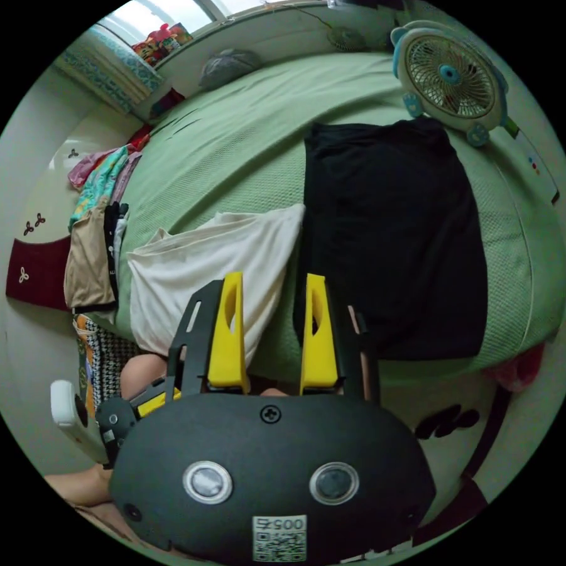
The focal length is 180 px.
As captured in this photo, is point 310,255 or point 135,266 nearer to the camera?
point 310,255

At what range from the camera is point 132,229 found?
1.560 ft

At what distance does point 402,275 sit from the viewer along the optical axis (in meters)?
0.210

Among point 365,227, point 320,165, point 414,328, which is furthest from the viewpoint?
point 320,165

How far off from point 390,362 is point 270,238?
0.269m

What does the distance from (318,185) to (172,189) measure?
0.461m

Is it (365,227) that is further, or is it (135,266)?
(135,266)

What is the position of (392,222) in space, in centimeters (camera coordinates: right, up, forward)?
(16.4, 8.9, 22.4)

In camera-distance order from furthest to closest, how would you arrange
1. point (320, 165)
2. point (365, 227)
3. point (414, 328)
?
point (320, 165)
point (365, 227)
point (414, 328)

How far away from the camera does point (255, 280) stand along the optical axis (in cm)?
27.9

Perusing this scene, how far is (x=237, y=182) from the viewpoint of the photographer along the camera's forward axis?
344mm

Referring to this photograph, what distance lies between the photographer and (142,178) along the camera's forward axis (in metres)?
0.589

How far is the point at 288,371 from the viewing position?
27.3 cm

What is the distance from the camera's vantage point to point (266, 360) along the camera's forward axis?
0.909 feet

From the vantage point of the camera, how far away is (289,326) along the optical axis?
257 mm

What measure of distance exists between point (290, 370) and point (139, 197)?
2.729ft

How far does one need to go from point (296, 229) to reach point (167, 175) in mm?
572

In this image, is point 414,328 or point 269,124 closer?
point 414,328

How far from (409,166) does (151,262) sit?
627mm

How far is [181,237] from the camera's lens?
354 mm

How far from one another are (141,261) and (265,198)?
1.328ft

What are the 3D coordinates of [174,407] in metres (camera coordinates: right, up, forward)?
(-0.036, -0.042, 0.043)

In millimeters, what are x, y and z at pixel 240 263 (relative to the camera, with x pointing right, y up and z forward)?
(-72, 33, 293)
